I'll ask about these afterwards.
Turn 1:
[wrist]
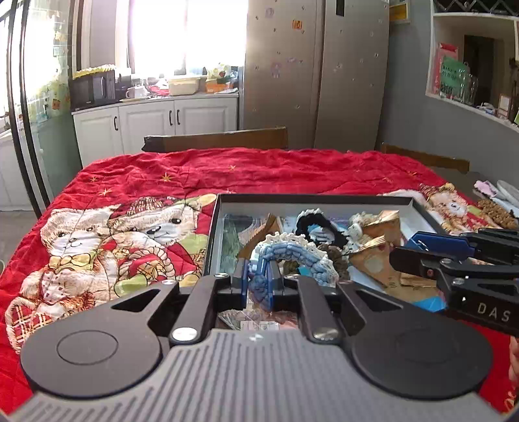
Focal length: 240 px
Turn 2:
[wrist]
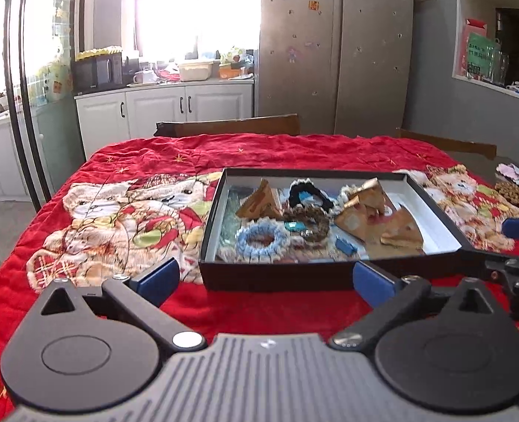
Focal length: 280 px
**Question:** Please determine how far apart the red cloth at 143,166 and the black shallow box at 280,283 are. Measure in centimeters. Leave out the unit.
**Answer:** 39.5

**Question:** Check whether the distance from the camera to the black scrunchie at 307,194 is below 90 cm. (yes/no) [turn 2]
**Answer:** Yes.

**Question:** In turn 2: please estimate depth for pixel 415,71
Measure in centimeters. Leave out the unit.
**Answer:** 132.2

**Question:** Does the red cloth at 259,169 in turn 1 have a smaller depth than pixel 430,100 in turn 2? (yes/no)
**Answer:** Yes.

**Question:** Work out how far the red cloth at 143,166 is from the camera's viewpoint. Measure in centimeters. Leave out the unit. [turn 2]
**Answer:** 52.2

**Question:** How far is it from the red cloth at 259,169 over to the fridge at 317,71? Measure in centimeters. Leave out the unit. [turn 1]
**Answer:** 107.3

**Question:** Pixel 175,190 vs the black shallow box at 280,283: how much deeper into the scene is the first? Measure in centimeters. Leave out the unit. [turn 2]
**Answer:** 17.9

